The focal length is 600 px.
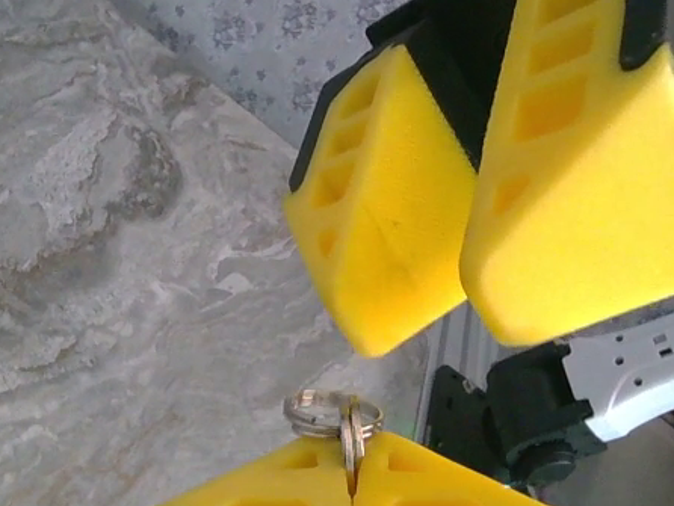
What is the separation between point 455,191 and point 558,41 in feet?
0.141

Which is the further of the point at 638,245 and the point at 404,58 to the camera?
the point at 404,58

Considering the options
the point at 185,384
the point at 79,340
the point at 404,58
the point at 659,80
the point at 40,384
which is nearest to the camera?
the point at 659,80

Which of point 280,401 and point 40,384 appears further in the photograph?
point 280,401

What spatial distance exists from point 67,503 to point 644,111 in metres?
0.355

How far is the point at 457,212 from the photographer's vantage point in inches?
4.95

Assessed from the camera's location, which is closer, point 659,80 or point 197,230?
point 659,80

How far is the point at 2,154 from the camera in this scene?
17.23 inches

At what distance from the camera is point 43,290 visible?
394mm

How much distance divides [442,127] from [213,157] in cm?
47.9

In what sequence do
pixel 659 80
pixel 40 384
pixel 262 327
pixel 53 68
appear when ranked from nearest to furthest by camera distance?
pixel 659 80
pixel 40 384
pixel 262 327
pixel 53 68

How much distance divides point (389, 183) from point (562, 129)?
39 millimetres

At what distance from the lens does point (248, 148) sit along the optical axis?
621 millimetres

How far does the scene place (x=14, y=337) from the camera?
0.365 meters

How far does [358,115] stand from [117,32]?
1.882 feet

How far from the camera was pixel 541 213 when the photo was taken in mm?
74

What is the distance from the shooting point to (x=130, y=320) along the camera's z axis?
0.421 meters

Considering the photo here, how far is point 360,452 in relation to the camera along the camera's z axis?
81mm

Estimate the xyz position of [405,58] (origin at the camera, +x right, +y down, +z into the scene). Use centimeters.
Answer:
(1.5, -4.1, 12.4)

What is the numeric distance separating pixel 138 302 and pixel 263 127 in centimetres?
29.6

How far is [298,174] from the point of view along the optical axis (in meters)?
0.125

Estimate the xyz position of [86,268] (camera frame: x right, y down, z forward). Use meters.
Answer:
(-0.179, 0.011, 0.425)

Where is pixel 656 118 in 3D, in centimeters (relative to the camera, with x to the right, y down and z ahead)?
(3.9, -1.7, 7.2)
